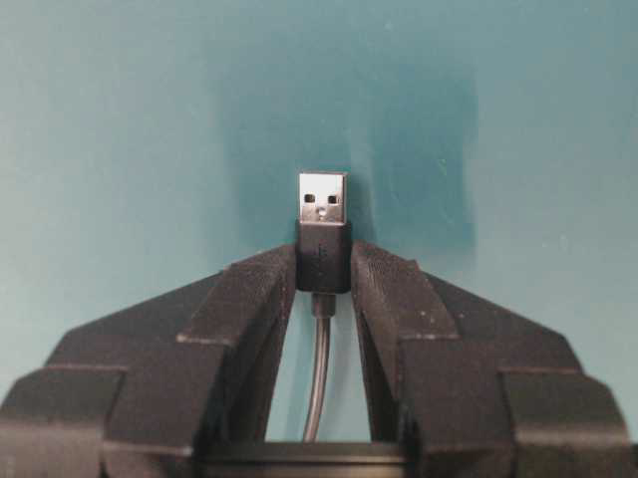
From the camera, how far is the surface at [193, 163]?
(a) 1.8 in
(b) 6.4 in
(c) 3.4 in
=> (b) 6.4 in
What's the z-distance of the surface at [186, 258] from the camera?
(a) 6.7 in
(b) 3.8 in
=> (a) 6.7 in
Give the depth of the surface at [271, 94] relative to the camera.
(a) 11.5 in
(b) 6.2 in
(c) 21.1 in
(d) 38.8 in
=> (b) 6.2 in
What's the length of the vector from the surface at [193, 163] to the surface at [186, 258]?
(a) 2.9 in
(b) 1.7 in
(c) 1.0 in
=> (c) 1.0 in
